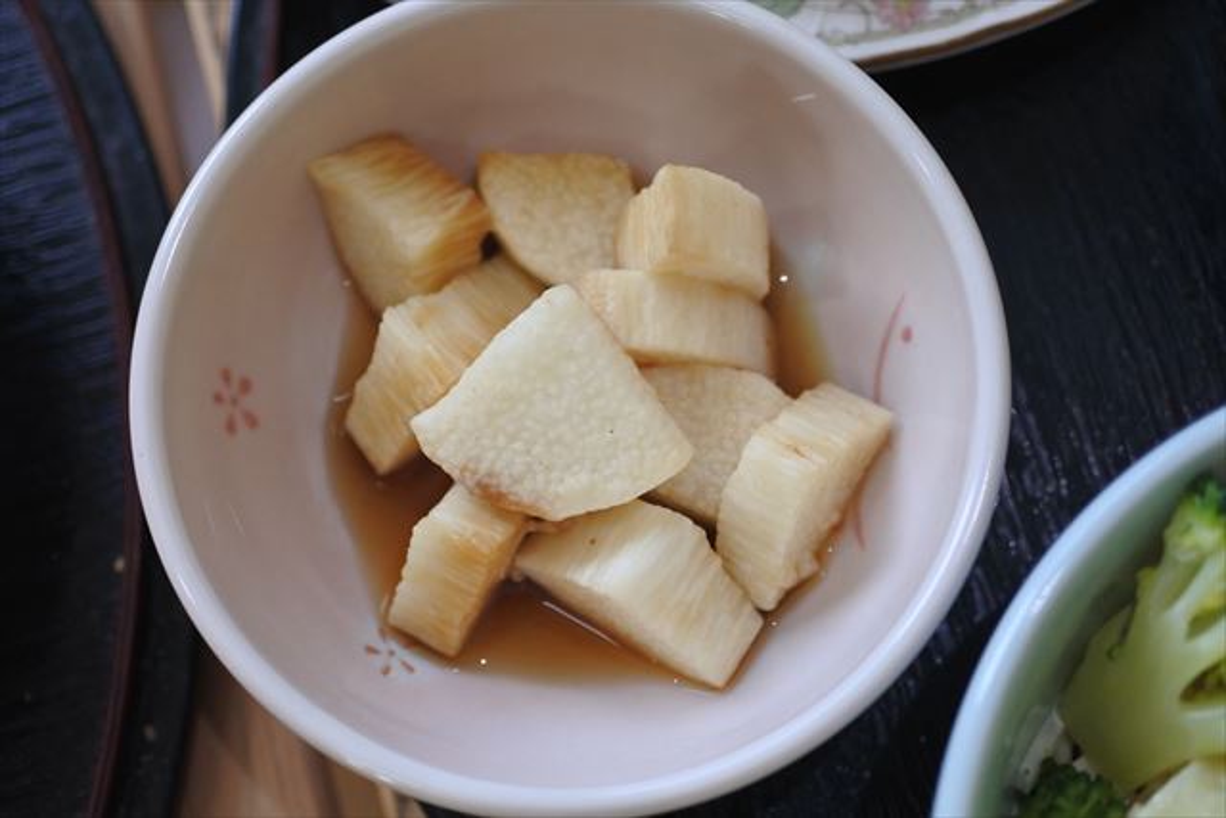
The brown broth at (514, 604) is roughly 70 mm across.
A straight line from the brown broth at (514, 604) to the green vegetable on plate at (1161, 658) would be 90 mm long.
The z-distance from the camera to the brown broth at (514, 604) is 296 mm.
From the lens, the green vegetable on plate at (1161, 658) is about 255 mm away.
